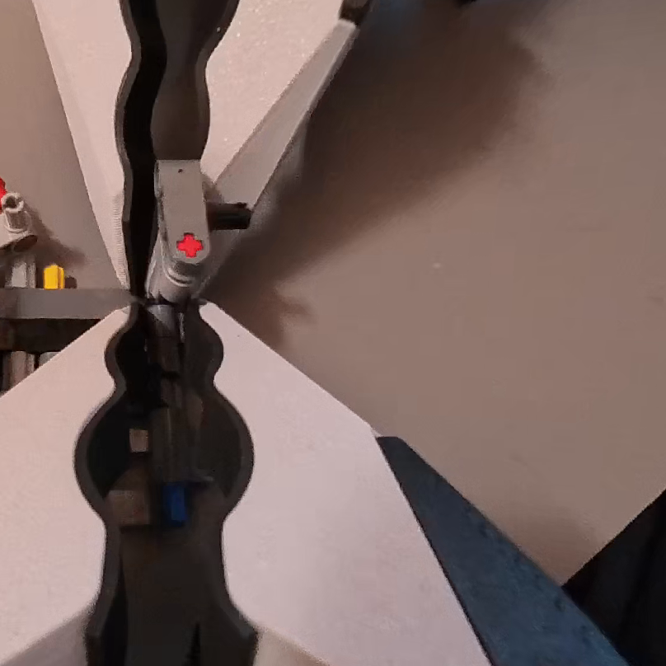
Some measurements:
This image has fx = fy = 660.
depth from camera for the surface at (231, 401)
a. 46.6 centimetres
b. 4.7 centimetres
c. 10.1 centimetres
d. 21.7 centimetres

c

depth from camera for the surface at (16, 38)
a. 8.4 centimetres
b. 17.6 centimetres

b

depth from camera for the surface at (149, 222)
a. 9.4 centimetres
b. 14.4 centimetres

b

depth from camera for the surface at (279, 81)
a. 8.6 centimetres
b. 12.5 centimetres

b

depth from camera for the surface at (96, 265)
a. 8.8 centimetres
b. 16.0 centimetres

b

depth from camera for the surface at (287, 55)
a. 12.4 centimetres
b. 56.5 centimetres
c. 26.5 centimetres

a

